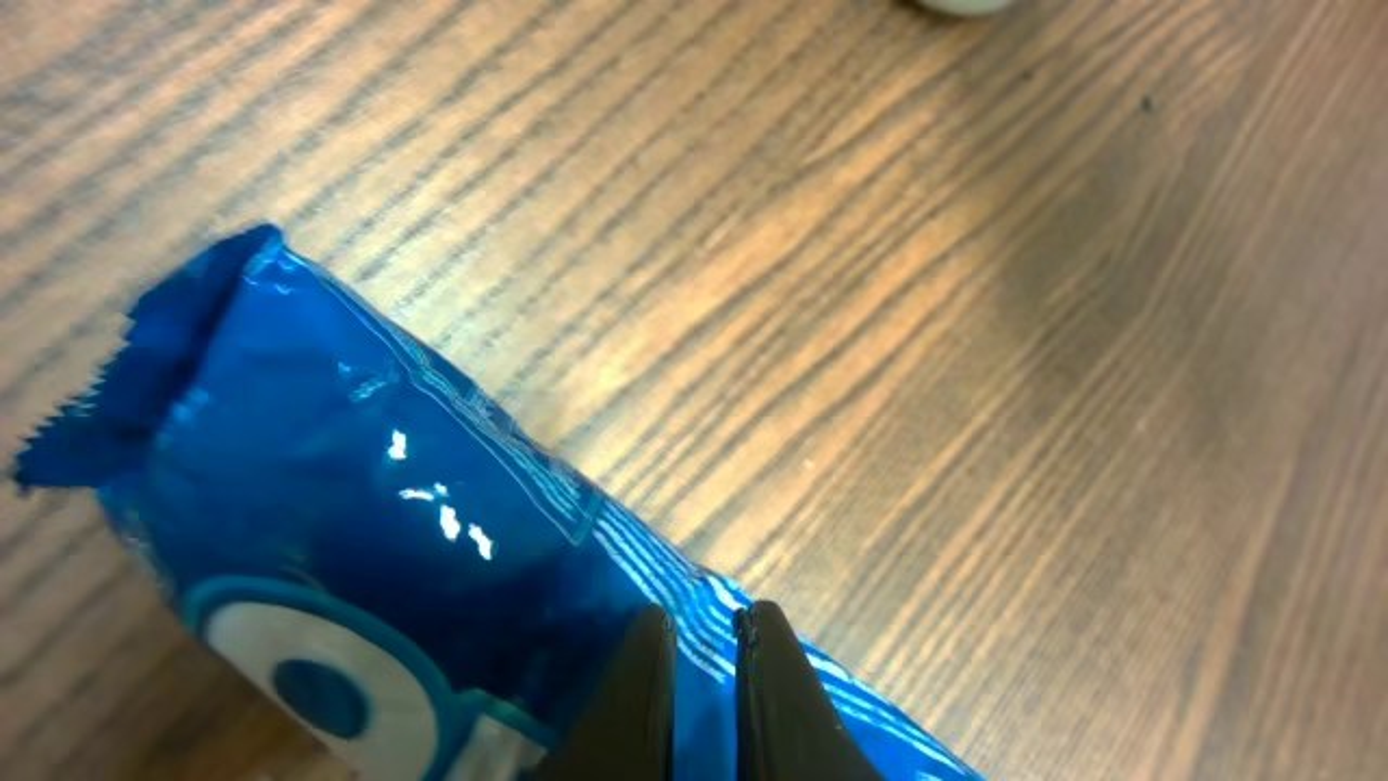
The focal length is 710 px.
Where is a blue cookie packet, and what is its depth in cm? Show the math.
Pixel: (387, 556)
Edge pixels: (297, 718), (519, 432)
Size in the image = √((519 - 297)² + (718 - 432)²) = 362 px
Physical size ≈ 4.2 cm
Distance = focal length × physical size / size in the image = 710 × 4.2 / 362 = 8.2 cm
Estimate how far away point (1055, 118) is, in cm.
19.0
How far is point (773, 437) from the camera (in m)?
0.146
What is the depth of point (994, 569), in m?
0.163
